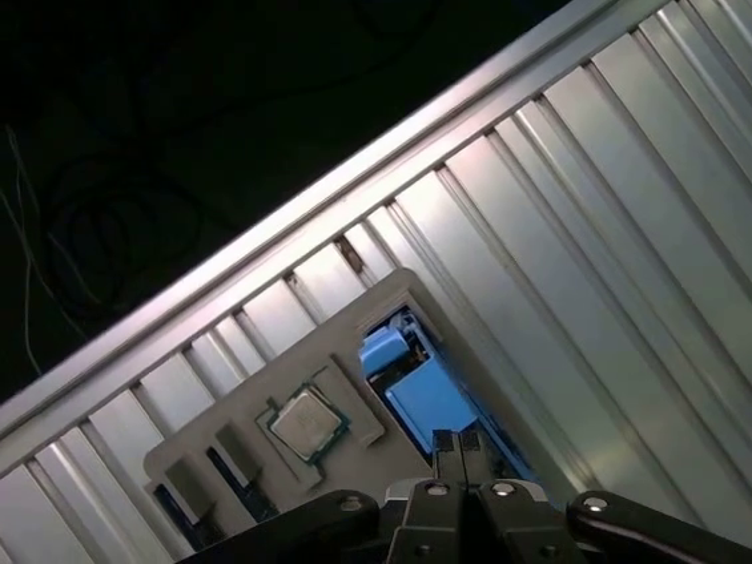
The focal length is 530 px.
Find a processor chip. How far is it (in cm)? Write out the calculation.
Location: (306, 424)
Edge pixels: (286, 404), (327, 445)
Apparent size = √((327 - 286)² + (445 - 404)²) = 58 px
Actual size ≈ 3.5 cm
Depth = focal length · actual size / apparent size = 530 · 3.5 / 58 = 32.0 cm
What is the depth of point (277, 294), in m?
0.335
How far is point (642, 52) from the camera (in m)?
0.347
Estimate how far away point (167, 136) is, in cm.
112.0
